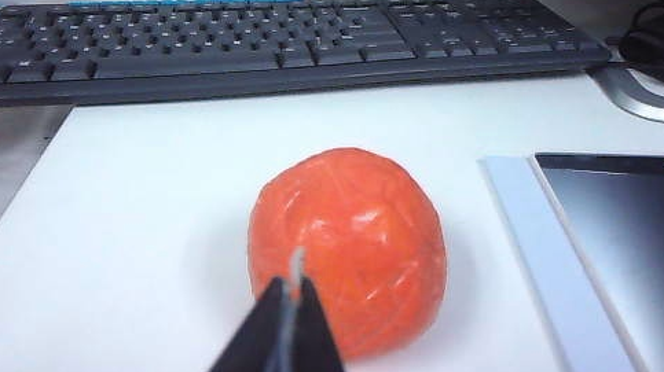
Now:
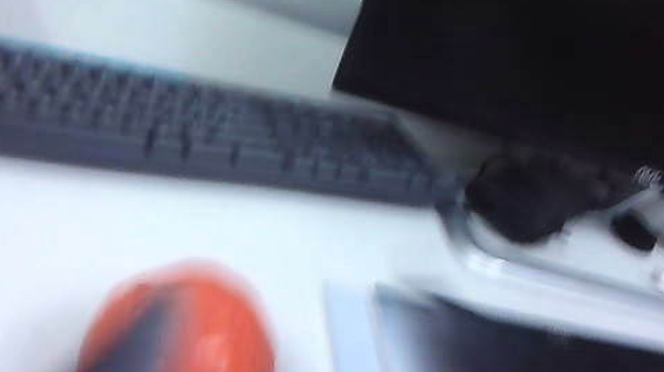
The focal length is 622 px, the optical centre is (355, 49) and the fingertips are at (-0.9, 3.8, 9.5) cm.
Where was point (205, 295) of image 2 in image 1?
[351, 176]
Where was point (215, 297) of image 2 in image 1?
[361, 175]
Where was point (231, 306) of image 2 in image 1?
[380, 181]
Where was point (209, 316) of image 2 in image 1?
[359, 192]
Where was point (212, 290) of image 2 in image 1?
[357, 170]
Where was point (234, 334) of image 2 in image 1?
[389, 206]
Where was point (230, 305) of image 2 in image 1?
[379, 181]
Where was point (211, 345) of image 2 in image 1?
[367, 218]
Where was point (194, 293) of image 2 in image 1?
[339, 175]
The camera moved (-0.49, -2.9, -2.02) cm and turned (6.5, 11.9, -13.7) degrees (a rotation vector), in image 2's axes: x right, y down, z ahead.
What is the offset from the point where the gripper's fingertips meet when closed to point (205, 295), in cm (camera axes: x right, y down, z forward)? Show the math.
Same point in image 1: (351, 176)
Lens distortion: small
With the camera's turn undone = (351, 176) rotated by (-6.5, -11.9, 13.7) degrees = (178, 235)
Shift in y = 235 - 295 = -60 px
Pixels from centre = 235 - 49 = 186 px
Depth = (focal length × move down - pixels from centre × move ahead) / shift = (622 × (-2.9) - 186 × (-2.02)) / (-60) = (-1803.8 - (-375.72)) / (-60) = -1428.08 / (-60) = 23.8 cm
Right of the camera = (x - centre x) × depth / focal length = (205 - 355) × 23.8 / 622 = -5.7 cm
Down from the camera = (y - centre y) × depth / focal length = (295 - 49) × 23.8 / 622 = 9.4 cm
Offset = (right, down, depth) - fingertips = (-5.7, 9.4, 23.8) - (-0.9, 3.8, 9.5) = (-4.8, 5.6, 14.3) cm
Between the fingers? no
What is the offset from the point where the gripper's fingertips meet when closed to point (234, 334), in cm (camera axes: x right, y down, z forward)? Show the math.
Same point in image 1: (389, 206)
Lens distortion: small
With the camera's turn undone = (389, 206) rotated by (-6.5, -11.9, 13.7) degrees = (210, 275)
Shift in y = 275 - 334 = -59 px
Pixels from centre = 275 - 49 = 226 px
Depth = (focal length × move down - pixels from centre × move ahead) / shift = (622 × (-2.9) - 226 × (-2.02)) / (-59) = (-1803.8 - (-456.52)) / (-59) = -1347.28 / (-59) = 22.8 cm
Right of the camera = (x - centre x) × depth / focal length = (234 - 355) × 22.8 / 622 = -4.4 cm
Down from the camera = (y - centre y) × depth / focal length = (334 - 49) × 22.8 / 622 = 10.4 cm
Offset = (right, down, depth) - fingertips = (-4.4, 10.4, 22.8) - (-0.9, 3.8, 9.5) = (-3.5, 6.6, 13.3) cm
Between the fingers? no
